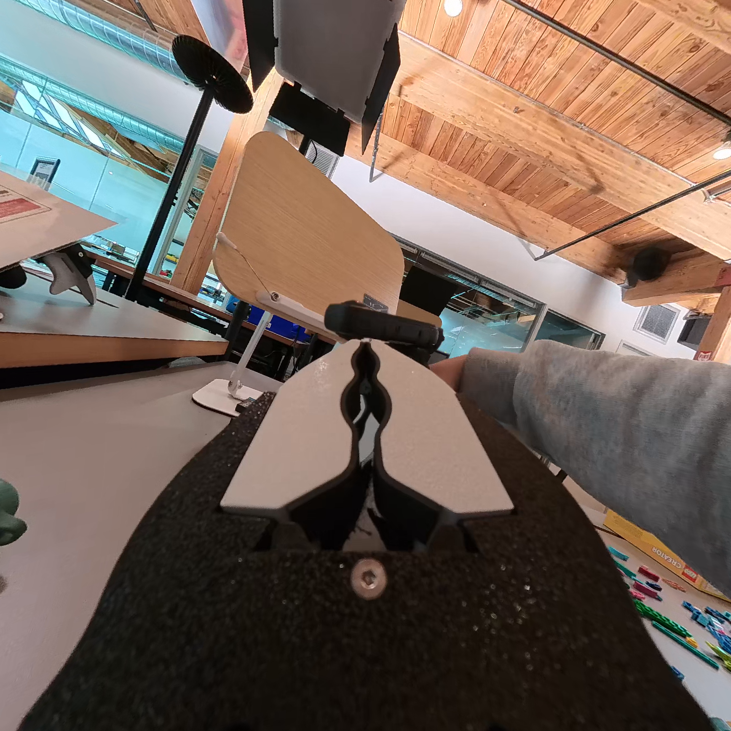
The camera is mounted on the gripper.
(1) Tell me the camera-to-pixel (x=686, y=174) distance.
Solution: 2757 millimetres.
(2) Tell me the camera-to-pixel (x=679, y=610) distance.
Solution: 393 millimetres.
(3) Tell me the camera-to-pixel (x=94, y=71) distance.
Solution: 3341 millimetres.
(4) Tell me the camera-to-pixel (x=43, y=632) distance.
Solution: 116 millimetres.
